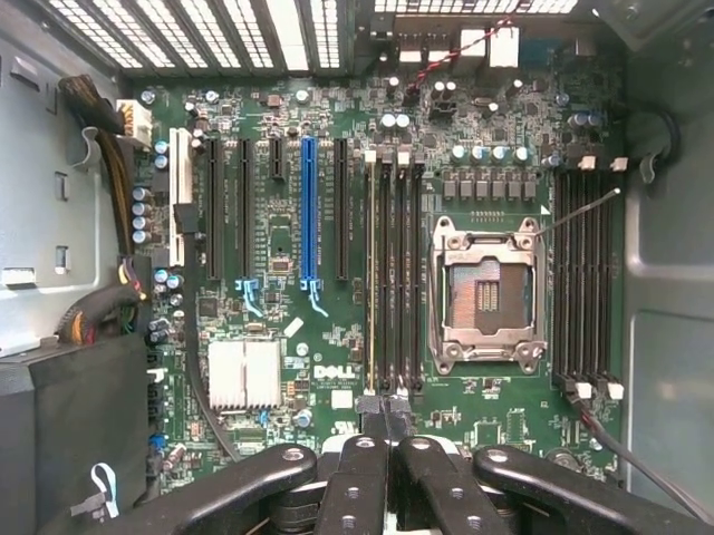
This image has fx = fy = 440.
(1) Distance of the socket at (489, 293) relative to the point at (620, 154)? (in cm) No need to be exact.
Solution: ~13cm
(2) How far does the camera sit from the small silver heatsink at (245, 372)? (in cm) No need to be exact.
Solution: ~28cm
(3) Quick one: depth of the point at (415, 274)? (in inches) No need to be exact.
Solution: ~11in
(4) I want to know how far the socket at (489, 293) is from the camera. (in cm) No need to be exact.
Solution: ~29cm
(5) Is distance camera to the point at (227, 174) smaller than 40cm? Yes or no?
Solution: yes
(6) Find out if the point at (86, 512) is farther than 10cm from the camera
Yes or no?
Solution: yes
